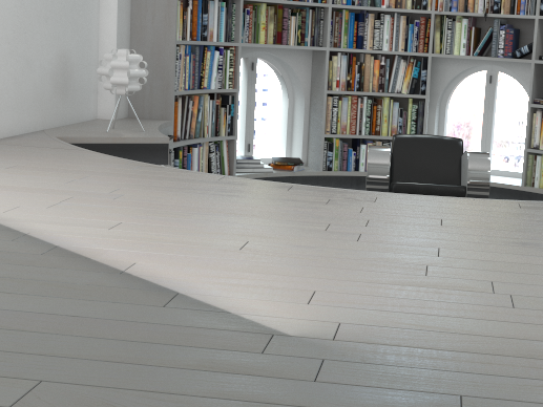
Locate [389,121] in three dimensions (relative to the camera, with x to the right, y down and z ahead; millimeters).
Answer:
(1073, -752, 8415)

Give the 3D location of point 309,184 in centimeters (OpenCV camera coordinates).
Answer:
(34, -18, 834)

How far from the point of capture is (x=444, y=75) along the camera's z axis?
856 centimetres

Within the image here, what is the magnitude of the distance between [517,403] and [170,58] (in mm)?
5455

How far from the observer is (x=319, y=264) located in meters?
2.78

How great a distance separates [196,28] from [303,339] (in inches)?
216

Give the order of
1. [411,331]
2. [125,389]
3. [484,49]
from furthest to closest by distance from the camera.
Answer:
[484,49]
[411,331]
[125,389]

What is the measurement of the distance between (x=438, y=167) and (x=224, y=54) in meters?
2.13

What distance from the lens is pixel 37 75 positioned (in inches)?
227

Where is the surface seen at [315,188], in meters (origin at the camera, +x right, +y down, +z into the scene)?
(0.20, -0.07, 4.17)

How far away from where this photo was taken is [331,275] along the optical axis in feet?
8.72

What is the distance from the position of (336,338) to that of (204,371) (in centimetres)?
36

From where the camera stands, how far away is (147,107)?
275 inches

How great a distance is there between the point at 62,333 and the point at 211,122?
561cm

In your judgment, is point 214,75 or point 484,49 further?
point 484,49

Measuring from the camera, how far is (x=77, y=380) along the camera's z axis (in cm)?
181

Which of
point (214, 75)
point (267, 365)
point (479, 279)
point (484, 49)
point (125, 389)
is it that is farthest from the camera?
point (484, 49)

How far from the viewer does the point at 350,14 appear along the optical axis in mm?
8236

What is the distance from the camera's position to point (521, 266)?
2849 mm

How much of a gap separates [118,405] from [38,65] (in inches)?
173

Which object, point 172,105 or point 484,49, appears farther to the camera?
point 484,49

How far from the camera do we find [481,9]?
8052 mm

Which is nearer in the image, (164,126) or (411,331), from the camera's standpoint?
(411,331)
